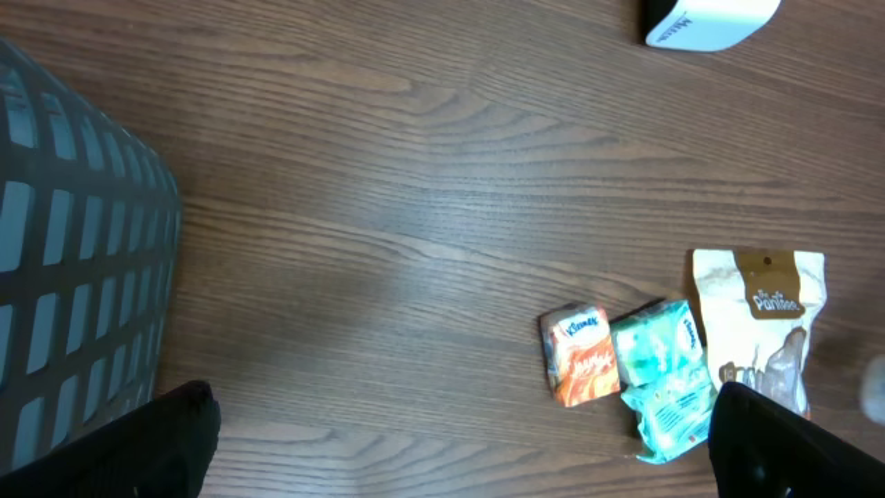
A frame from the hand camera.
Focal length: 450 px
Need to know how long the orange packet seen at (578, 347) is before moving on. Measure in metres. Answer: 0.078
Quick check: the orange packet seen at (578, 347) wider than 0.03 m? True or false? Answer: True
